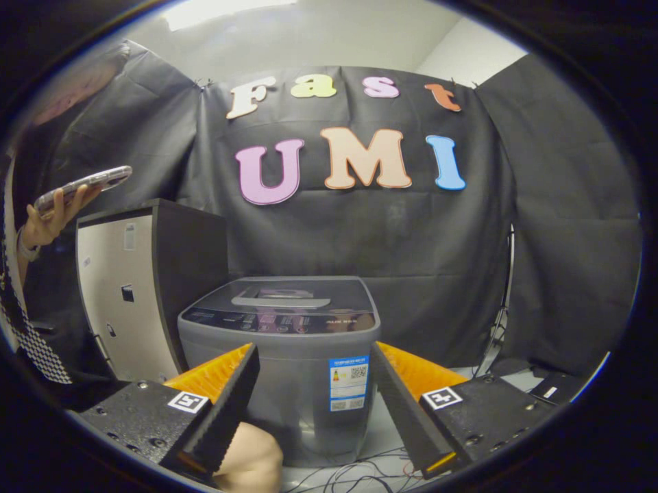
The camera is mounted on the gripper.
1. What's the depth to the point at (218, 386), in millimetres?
Its depth is about 79 millimetres.
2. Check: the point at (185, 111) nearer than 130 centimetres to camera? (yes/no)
Yes
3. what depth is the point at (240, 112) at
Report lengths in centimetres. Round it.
I'd estimate 76 centimetres.
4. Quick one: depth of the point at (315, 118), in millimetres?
Approximately 703 millimetres.
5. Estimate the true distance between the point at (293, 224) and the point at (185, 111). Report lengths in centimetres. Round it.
It comes to 75 centimetres.
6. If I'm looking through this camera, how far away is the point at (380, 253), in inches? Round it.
27 inches.
